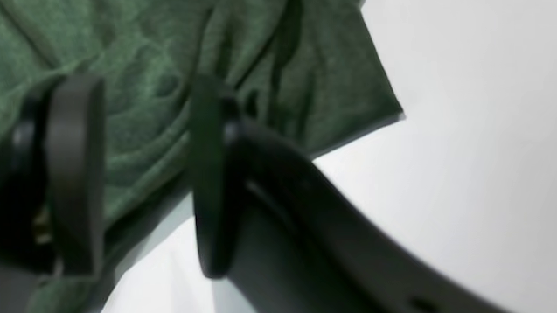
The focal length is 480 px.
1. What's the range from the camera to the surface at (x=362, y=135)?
19 cm
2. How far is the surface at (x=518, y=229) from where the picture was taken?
18 cm
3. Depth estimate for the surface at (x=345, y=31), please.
20 cm
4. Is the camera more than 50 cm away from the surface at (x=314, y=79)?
No
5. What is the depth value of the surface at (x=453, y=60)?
19 cm
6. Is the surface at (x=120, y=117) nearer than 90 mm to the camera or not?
No
